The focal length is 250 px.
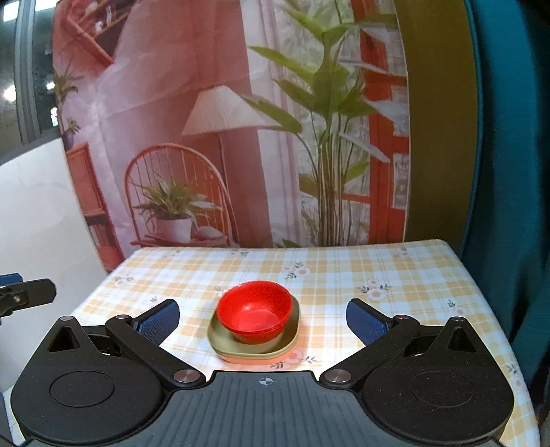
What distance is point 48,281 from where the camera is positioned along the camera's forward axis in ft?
0.479

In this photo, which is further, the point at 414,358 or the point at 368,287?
the point at 368,287

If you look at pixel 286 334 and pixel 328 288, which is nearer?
pixel 286 334

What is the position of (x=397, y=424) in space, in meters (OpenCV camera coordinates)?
(0.027, 0.037, 0.036)

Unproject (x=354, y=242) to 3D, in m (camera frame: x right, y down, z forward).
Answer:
(0.260, 0.005, 0.697)

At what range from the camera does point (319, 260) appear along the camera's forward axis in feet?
2.007

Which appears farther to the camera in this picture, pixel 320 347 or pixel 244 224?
pixel 244 224

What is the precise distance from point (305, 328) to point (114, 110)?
856 millimetres

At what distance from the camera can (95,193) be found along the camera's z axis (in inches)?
34.11

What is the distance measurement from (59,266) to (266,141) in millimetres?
1116

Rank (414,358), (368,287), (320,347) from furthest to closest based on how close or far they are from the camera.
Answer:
(368,287), (320,347), (414,358)

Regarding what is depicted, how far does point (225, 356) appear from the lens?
1.199ft

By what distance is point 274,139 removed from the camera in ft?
2.047

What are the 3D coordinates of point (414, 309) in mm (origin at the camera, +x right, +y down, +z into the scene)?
(281, 127, 408)

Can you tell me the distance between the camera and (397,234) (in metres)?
0.651

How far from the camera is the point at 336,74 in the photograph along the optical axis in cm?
50.0

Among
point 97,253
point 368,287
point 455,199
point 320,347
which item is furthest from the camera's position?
point 97,253

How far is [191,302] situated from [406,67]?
2.446ft

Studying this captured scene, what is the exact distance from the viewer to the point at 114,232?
940 millimetres

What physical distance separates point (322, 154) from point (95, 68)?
2.731 feet

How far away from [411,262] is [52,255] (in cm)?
140.4

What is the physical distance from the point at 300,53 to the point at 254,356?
25.37 inches

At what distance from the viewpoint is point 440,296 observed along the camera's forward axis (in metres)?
0.413
